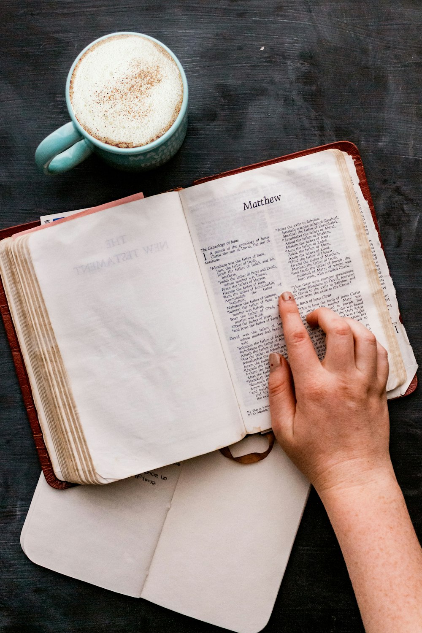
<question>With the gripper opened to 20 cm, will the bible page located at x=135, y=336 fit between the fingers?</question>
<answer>Yes.</answer>
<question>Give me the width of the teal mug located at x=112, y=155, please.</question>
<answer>11.5 cm.</answer>
